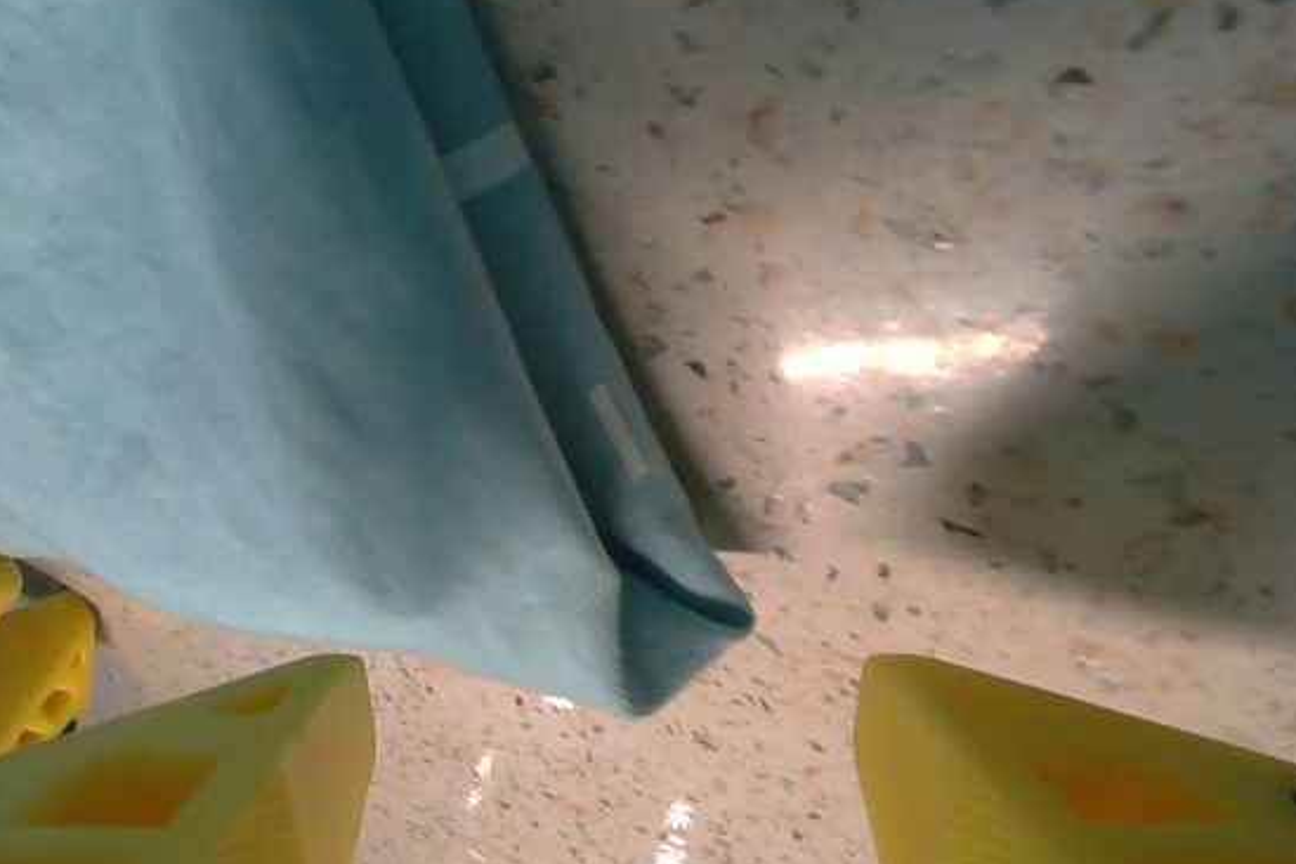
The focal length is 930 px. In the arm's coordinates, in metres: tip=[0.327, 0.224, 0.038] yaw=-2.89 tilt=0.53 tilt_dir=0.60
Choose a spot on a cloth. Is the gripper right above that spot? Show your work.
Cloth: at (126, 50)
Going straight down, the gripper lands at: (702, 552)
Error right in the image ≈ -0.082 m
Error up in the image ≈ 0.046 m
Image right, in the arm's axes = (cos(yaw), sin(yaw)) = (cos(-2.89), sin(-2.89)) = (-0.969, -0.249)
Image up, in the arm's axes = (-sin(yaw), cos(yaw)) = (0.249, -0.969)
Move = error right · image right + error up · image up = -0.082 · (-0.969, -0.249) + 0.046 · (0.249, -0.969) = (0.091, -0.024) m
Goal = tip + move = (0.327, 0.224) + (0.091, -0.024) = (0.418, 0.200) m
Distance to move = √(0.091² + (-0.024)²) = 0.094 m
Lined up (within 0.02 m)? 0.094 ≥ 0.02, so no
